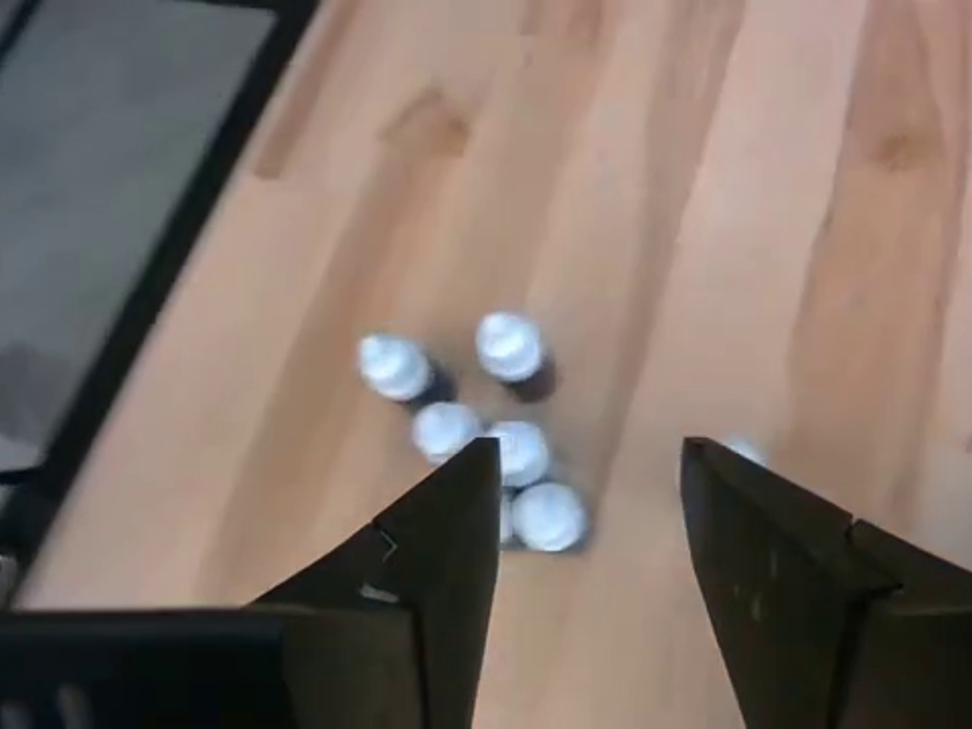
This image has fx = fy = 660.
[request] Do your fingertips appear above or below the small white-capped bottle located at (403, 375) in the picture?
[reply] below
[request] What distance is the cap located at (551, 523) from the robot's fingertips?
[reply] 2.5 inches
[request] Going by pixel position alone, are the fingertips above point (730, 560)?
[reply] yes
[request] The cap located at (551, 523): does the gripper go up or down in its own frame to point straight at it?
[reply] down
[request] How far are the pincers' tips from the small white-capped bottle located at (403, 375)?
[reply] 3.9 inches
